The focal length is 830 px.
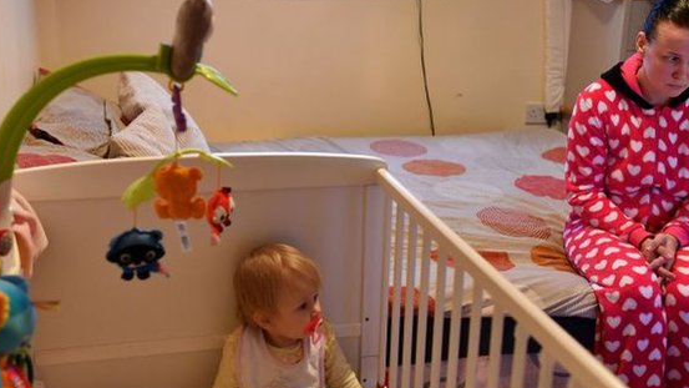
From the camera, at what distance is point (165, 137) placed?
7.35 ft

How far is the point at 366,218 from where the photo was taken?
1.73m

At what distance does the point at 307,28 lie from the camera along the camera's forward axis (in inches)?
135

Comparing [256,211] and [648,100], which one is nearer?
[256,211]

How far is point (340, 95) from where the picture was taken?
3.57m

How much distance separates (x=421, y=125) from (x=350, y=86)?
38cm

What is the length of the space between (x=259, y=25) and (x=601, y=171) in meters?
1.75

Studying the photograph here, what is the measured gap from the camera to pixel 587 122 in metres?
2.05

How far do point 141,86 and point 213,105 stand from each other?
77cm

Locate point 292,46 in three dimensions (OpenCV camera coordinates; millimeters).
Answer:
(-217, -607, 3447)

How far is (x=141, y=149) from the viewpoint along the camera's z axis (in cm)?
199

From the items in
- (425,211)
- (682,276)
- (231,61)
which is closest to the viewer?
(425,211)

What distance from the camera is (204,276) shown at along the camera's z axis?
1681 mm

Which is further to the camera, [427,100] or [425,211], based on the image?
[427,100]

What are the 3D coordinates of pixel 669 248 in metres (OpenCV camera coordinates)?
(0.76, 0.13, 1.96)

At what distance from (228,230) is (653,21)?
1.11m

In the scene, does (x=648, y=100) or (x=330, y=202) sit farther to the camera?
(x=648, y=100)

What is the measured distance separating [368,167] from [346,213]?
0.11 meters

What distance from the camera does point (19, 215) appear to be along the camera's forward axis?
136cm

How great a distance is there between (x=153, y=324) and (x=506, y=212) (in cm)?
122

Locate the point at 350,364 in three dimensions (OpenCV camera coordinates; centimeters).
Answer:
(1, 38, 183)

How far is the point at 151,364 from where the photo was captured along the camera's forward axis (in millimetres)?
1718

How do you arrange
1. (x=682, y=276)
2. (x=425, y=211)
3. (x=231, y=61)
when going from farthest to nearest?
1. (x=231, y=61)
2. (x=682, y=276)
3. (x=425, y=211)
